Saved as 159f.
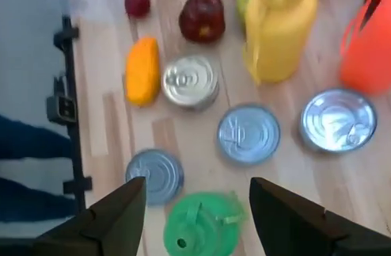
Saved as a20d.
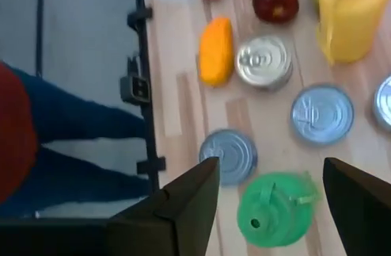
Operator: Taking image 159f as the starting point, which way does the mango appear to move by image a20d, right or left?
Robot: right
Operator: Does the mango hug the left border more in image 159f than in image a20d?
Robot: yes
